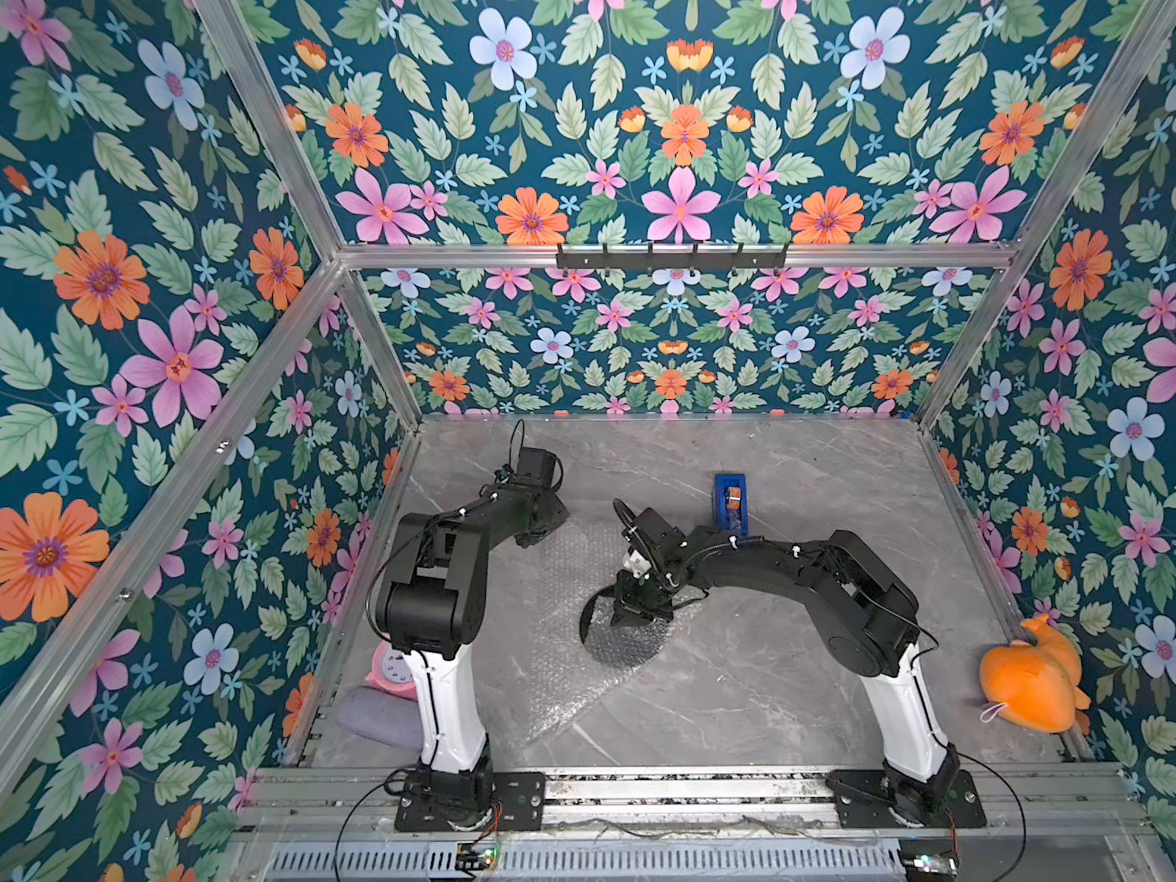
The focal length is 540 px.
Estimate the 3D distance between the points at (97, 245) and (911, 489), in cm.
127.6
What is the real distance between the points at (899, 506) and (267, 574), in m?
1.119
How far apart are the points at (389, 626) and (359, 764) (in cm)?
40.2
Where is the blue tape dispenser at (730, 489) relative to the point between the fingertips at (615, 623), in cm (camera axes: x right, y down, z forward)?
21.3, -22.5, 9.8
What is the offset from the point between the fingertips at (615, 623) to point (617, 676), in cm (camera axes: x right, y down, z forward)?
0.6, 6.0, -7.8
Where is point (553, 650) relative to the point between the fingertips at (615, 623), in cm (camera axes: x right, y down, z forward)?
-10.0, 3.5, -3.1
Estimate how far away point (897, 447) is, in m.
1.176
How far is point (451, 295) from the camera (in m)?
1.026
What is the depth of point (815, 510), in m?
1.081
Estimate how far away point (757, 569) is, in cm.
61.9
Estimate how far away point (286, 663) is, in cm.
85.0
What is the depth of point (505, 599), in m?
0.952
